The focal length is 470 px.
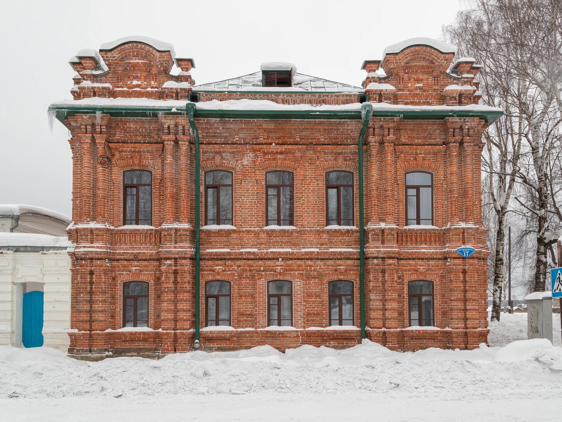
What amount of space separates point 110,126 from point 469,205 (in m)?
10.5

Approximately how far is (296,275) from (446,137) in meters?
5.94

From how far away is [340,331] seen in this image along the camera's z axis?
13.4 m

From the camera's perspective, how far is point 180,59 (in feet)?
44.8

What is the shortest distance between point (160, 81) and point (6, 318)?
7.88 metres

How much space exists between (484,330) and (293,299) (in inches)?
213

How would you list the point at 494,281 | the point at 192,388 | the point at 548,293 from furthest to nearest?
the point at 494,281 > the point at 548,293 > the point at 192,388

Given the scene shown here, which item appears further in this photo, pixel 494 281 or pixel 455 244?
pixel 494 281

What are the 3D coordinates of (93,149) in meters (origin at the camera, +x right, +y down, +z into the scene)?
(-5.30, -1.73, 13.45)

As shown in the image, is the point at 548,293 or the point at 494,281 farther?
the point at 494,281

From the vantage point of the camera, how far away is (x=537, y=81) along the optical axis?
15943mm

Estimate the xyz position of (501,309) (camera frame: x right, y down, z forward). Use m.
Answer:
(18.63, 8.26, 39.81)

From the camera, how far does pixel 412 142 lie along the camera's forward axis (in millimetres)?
13875

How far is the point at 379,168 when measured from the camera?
45.2 feet

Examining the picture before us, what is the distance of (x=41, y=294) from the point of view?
45.8 feet

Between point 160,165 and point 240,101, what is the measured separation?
2.96 meters

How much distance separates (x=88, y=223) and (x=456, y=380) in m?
10.2

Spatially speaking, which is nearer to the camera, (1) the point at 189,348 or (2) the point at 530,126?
(1) the point at 189,348

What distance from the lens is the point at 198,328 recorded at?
13173mm

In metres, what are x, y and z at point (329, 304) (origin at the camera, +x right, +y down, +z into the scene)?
(1.42, 2.72, 13.79)

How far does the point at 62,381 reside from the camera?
10.0 m

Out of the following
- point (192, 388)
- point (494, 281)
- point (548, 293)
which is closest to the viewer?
point (192, 388)

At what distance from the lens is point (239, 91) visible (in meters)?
14.0
